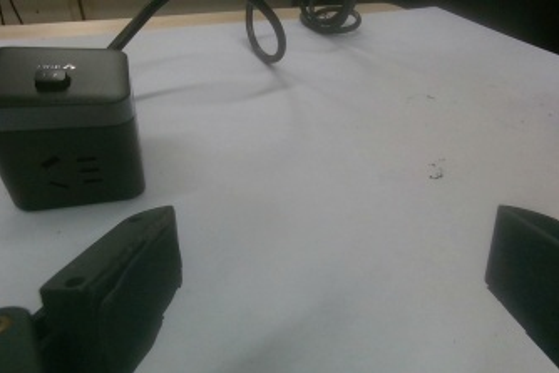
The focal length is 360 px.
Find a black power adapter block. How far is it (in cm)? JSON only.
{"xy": [47, 96], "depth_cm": 14.7}
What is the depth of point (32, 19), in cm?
112.9
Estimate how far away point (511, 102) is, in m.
0.37
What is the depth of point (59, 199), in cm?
17.5
